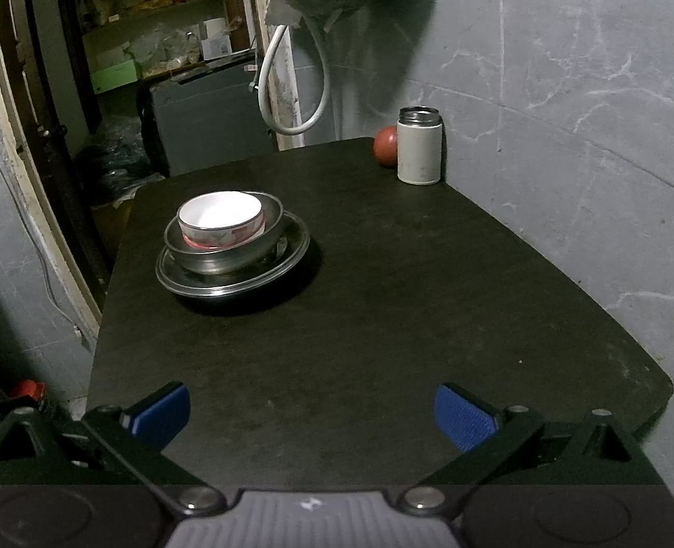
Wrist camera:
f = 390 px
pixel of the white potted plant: white potted plant not visible
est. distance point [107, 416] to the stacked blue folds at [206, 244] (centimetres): not in view
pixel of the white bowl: [221, 213]
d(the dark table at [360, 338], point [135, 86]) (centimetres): 203
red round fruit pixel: [385, 146]
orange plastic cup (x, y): no orange plastic cup in this image
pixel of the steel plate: [230, 283]
